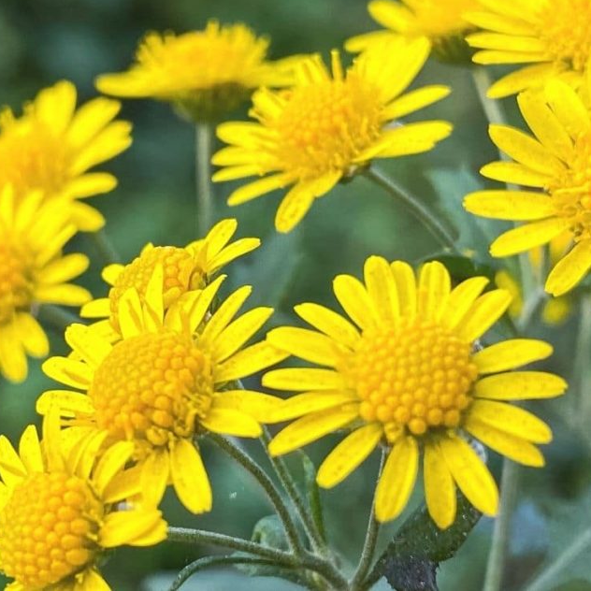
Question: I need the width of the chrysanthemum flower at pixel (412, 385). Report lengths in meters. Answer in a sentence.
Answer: Measured across, the chrysanthemum flower at pixel (412, 385) comes to 0.025 m.

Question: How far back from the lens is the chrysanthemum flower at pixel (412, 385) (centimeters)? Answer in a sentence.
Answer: In camera coordinates, the chrysanthemum flower at pixel (412, 385) has a depth of 13.1 cm.

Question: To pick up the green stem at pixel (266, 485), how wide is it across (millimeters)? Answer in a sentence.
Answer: To fit around the green stem at pixel (266, 485), the fingers should spread 1 mm.

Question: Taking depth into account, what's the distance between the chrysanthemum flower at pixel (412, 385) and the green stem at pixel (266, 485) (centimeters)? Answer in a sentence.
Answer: The chrysanthemum flower at pixel (412, 385) and the green stem at pixel (266, 485) sit about 1.6 cm from each other.

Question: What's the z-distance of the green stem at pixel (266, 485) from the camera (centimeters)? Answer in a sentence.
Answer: The green stem at pixel (266, 485) has a depth from the camera of 13.6 cm.

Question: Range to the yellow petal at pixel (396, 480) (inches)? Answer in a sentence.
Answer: The range from the camera to the yellow petal at pixel (396, 480) is 5.1 in.

